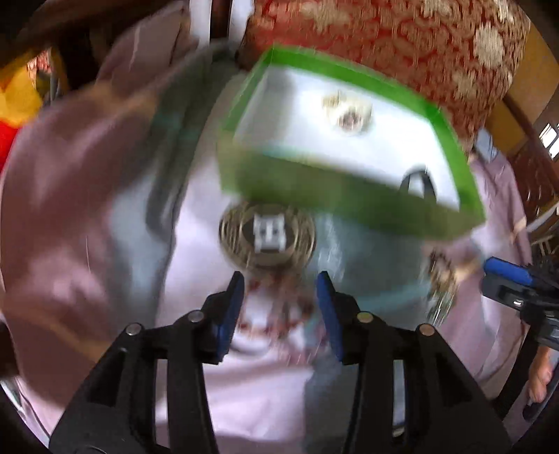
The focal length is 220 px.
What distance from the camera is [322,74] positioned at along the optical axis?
0.241 metres

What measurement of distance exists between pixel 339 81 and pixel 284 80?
7.8 centimetres

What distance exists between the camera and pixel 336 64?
22.1cm

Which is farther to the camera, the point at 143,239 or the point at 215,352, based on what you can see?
the point at 143,239

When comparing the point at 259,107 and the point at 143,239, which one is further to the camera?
the point at 259,107

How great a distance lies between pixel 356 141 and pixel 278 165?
15.9cm

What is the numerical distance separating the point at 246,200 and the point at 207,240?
50 millimetres

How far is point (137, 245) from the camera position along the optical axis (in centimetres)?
13.7

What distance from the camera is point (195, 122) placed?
200 mm

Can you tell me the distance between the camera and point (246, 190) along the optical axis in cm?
17.7

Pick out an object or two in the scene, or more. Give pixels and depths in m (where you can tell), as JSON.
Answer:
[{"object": "black ring", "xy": [417, 182]}, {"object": "gold ornament", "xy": [347, 111], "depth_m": 0.227}, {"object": "green box", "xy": [349, 195], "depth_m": 0.160}]

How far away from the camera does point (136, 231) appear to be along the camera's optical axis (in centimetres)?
13.6

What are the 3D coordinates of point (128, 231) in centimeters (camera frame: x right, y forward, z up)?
(-11.4, 13.4, -0.7)

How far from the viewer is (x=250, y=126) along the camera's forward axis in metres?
0.225

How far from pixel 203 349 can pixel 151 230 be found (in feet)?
0.378

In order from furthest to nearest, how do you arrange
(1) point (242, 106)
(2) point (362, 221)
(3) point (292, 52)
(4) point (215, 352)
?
(3) point (292, 52) → (2) point (362, 221) → (1) point (242, 106) → (4) point (215, 352)

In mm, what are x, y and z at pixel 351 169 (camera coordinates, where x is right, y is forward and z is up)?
(48, 134, 35)

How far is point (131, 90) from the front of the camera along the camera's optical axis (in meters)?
0.107
